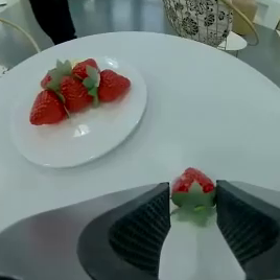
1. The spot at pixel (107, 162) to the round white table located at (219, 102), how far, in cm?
It comes to 14 cm.
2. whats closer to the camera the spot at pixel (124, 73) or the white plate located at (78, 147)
That would be the white plate located at (78, 147).
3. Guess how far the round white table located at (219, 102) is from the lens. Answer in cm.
16 cm from the camera.
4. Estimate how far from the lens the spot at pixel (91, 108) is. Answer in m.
It's about 0.16 m away.
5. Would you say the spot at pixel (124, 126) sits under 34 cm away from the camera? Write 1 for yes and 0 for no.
1
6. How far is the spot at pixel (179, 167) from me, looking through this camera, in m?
Somewhere near 0.13 m.
